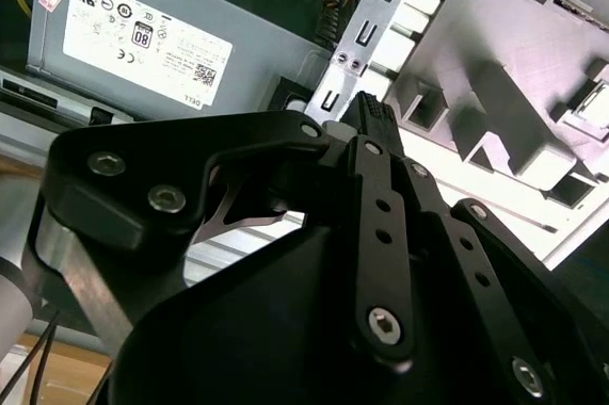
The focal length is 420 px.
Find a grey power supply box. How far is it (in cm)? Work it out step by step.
Location: (165, 18)
Endpoints: (35, 0), (314, 29)
Span in the image = sqrt((314 - 35)^2 + (29 - 0)^2) = 281 px
Real span: about 13.3 cm
Depth = focal length * real span / span in the image = 420 * 13.3 / 281 = 19.9 cm
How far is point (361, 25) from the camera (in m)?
0.18
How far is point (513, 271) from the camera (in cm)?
10.3
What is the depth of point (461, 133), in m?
0.39
